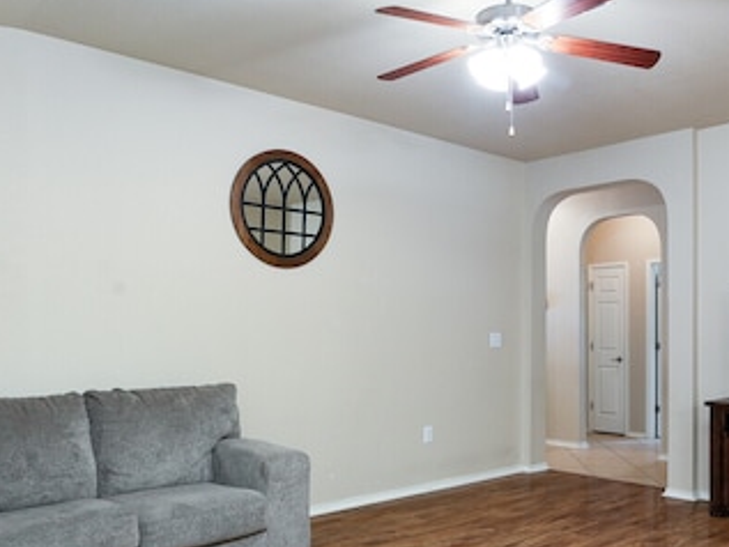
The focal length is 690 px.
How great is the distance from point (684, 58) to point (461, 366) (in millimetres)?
2694

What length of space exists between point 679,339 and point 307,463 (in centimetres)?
287

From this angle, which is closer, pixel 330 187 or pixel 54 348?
pixel 54 348

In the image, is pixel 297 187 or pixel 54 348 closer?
pixel 54 348

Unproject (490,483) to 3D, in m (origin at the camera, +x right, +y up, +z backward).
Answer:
(0.98, -1.62, -5.12)

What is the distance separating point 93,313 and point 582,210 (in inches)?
196

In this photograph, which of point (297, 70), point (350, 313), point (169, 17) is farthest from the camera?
point (350, 313)

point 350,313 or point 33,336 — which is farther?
point 350,313

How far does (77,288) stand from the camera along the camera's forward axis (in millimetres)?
3706

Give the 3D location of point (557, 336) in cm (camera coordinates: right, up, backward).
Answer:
(210, -69, -726)

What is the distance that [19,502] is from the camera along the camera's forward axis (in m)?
2.95

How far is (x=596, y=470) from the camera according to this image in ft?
18.5

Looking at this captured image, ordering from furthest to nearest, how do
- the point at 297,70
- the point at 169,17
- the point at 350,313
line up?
the point at 350,313 → the point at 297,70 → the point at 169,17

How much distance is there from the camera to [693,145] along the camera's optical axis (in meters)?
4.64

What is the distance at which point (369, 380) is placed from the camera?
4.68m

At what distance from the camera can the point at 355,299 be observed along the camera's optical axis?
4652 mm

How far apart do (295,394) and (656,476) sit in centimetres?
307

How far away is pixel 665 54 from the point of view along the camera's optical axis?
3.34m

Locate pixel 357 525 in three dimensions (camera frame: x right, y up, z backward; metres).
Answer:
(-0.03, -1.52, -4.09)

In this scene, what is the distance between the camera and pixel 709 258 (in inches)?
180

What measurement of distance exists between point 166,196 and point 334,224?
3.50 ft

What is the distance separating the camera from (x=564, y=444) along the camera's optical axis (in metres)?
6.94

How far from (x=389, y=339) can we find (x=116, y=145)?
2.07 metres
